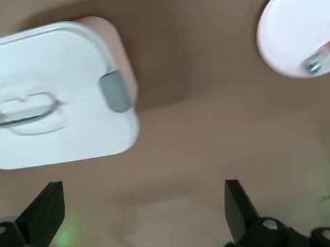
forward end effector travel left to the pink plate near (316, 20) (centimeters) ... 32.1
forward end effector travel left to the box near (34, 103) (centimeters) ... 27.9
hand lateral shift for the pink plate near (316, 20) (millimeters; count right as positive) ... 281
